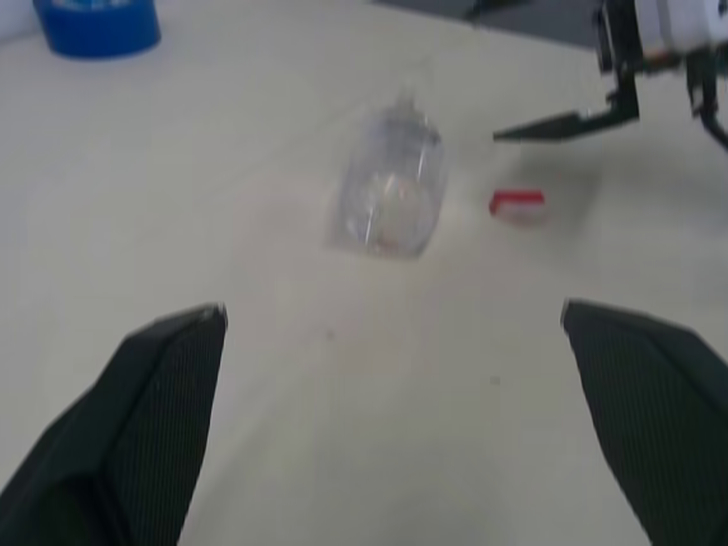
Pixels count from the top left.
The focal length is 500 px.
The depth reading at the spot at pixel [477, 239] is 31.4 cm.
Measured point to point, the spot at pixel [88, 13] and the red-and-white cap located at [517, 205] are 46.1 cm apart.
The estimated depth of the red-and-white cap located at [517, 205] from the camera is 33.7 cm.
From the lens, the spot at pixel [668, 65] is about 24.5 cm away.
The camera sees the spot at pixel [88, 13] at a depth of 49.1 cm.
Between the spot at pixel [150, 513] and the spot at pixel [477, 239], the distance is 27.3 cm.
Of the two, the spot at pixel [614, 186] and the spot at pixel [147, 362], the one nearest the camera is the spot at pixel [147, 362].
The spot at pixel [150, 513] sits 6.5 cm from the camera.
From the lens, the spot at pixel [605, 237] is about 31.8 cm away.
